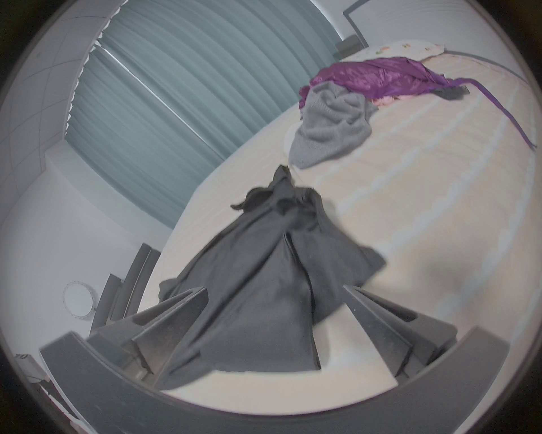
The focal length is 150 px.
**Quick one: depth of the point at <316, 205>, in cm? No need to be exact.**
Maybe 17 centimeters.

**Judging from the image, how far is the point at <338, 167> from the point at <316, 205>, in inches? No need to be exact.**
My estimate is 4 inches.

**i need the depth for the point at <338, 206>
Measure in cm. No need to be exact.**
Maybe 18 centimeters.

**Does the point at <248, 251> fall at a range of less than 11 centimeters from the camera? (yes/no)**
No.

